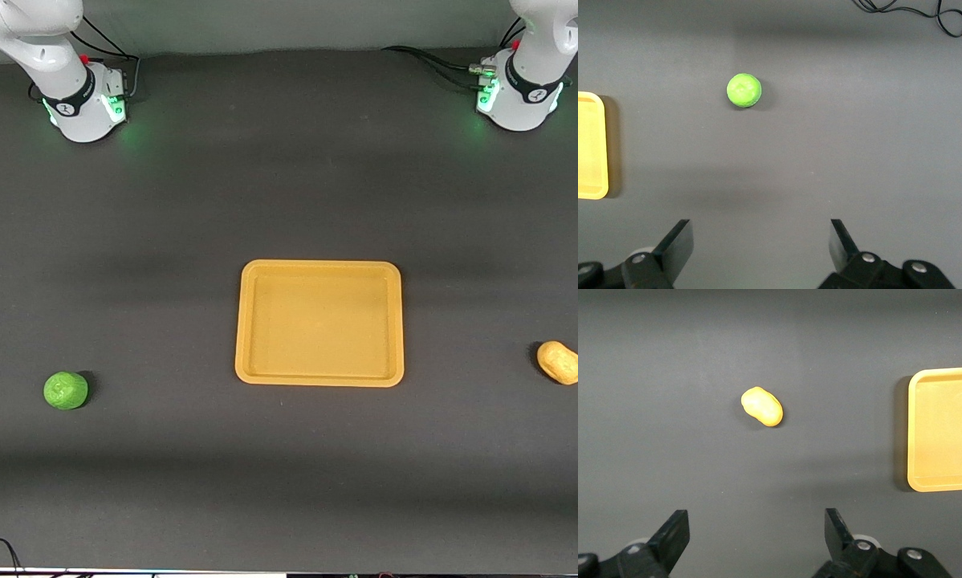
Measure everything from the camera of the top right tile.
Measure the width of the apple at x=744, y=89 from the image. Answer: 7.1 centimeters.
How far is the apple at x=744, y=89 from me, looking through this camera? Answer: 47.8 centimeters.
